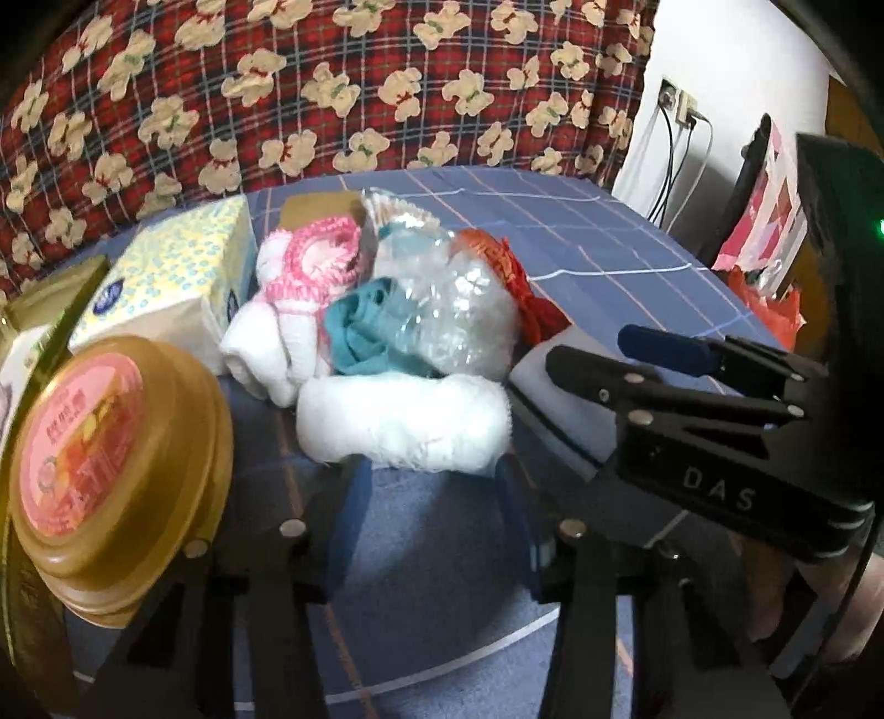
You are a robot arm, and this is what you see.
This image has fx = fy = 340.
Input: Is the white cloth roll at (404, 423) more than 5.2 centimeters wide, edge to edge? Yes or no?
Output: no
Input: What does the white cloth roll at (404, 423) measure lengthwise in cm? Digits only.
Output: 7.9
